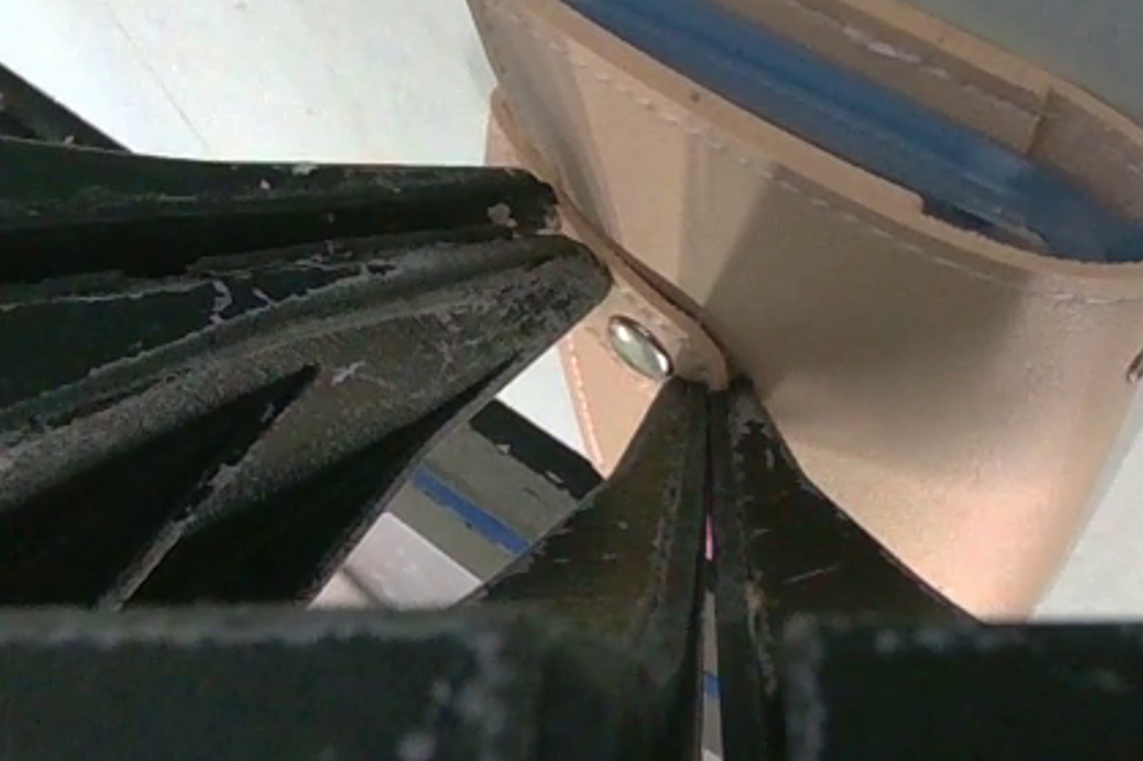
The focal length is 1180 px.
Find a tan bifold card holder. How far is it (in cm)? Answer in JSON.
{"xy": [942, 350], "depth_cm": 11.0}
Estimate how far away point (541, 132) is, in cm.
13.1
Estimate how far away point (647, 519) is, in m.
0.10
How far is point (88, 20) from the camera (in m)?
0.24
